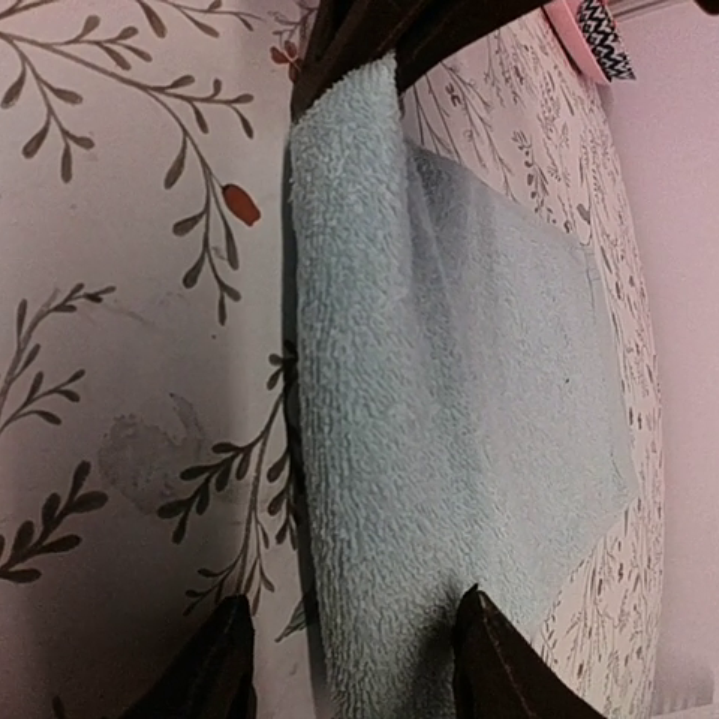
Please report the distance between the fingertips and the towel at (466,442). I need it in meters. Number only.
0.068

